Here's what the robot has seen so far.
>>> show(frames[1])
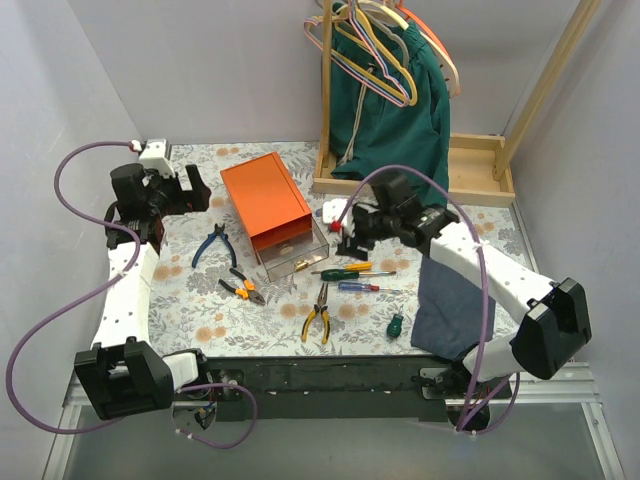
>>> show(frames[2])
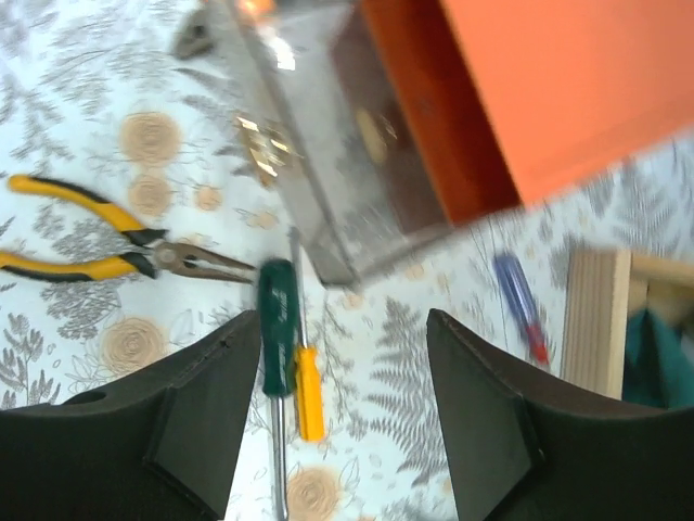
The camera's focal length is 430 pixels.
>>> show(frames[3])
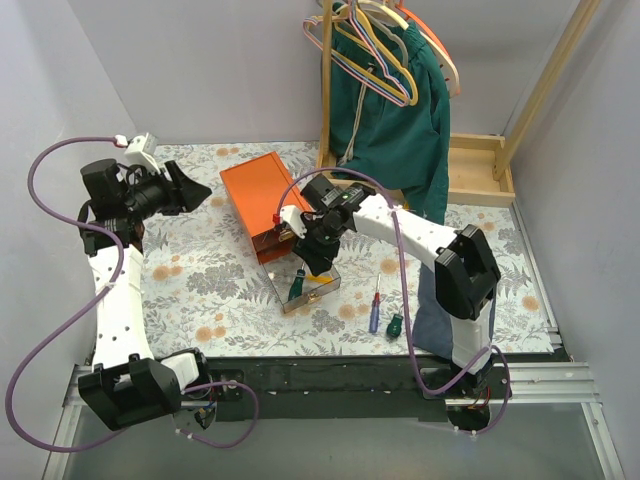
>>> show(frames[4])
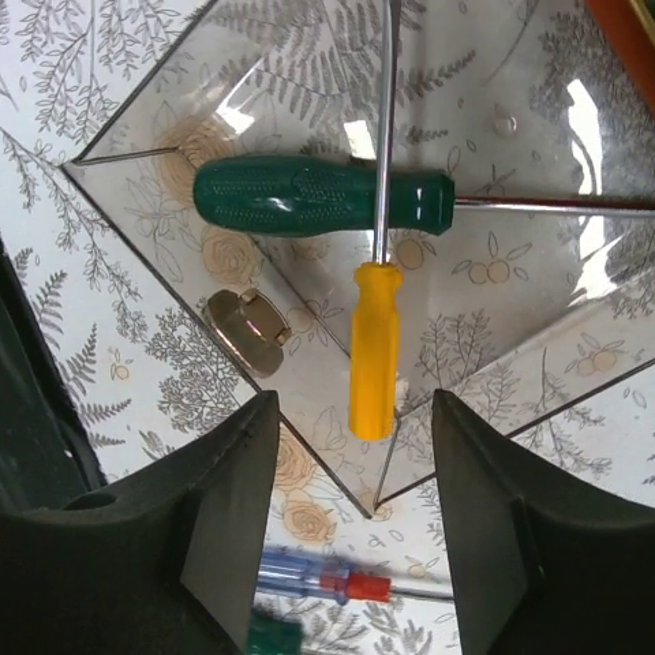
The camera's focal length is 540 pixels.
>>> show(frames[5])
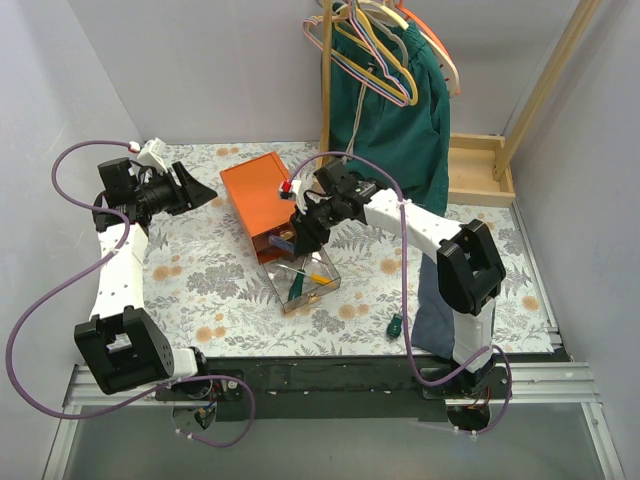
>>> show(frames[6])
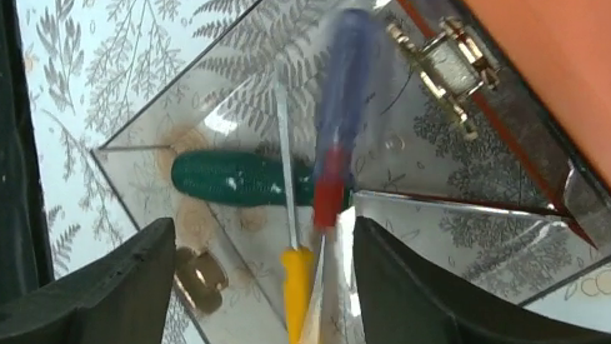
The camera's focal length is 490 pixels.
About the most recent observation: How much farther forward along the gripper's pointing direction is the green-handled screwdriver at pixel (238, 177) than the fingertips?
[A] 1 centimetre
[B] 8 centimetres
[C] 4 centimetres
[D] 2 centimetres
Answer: B
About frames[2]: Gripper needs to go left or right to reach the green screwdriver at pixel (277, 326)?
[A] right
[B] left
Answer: B
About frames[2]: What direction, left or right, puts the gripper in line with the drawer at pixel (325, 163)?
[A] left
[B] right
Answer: A
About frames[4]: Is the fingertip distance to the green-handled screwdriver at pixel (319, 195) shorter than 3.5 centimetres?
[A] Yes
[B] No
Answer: B
